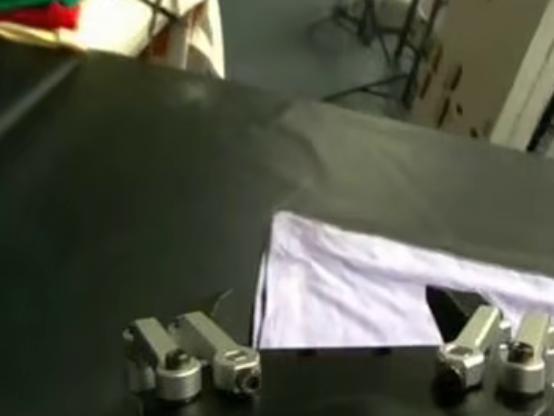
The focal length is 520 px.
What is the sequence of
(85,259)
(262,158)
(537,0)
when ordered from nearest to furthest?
(85,259) → (262,158) → (537,0)

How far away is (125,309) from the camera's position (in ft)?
0.935

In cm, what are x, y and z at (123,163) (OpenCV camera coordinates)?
(-10.9, -3.2, 37.9)

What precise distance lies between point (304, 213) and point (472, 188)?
179mm

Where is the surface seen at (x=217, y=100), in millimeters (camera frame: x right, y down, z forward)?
(-53, -99, 477)

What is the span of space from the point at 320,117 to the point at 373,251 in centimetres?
17.8

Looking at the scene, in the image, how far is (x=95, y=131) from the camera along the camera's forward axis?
399mm

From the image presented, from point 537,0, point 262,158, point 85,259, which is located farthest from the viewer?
point 537,0

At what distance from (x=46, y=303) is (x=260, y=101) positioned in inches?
11.06

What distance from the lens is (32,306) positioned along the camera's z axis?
274 millimetres

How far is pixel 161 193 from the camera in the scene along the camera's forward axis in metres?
0.363

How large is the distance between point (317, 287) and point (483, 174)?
25.0cm

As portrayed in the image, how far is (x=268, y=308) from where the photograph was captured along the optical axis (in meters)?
0.305

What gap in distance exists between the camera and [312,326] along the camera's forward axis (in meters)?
0.300

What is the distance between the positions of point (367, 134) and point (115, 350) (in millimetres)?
311

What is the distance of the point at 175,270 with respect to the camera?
1.029 feet

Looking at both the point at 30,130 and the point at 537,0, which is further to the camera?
the point at 537,0

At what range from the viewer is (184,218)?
1.145 ft

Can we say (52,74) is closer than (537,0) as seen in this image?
Yes

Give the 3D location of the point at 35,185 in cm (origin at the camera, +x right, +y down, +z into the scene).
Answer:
(-15.3, -1.5, 34.1)

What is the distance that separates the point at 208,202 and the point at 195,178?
0.088ft

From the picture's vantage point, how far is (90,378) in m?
0.252

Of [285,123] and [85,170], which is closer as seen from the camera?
[85,170]
